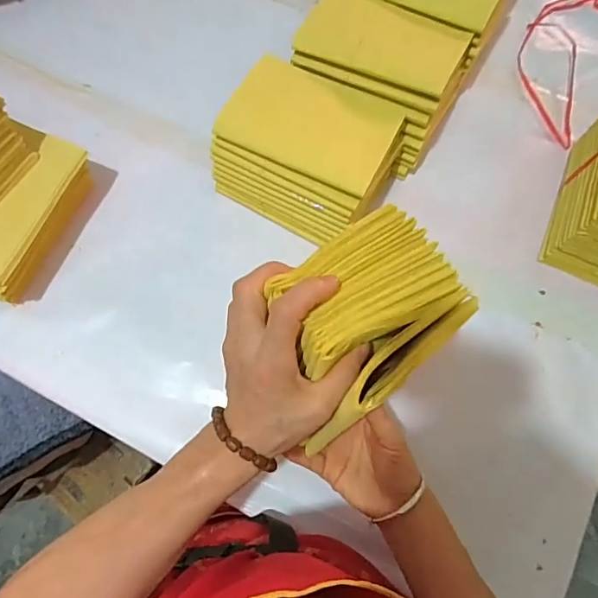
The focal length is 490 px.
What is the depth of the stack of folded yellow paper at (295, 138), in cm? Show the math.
Edges: (221, 108), (384, 190)
Physical size ≈ 19.2 cm
Size in the image = √((384 - 221)² + (190 - 108)²) = 182 px
Distance from the camera = focal length · physical size / size in the image = 490 · 19.2 / 182 = 51.7 cm
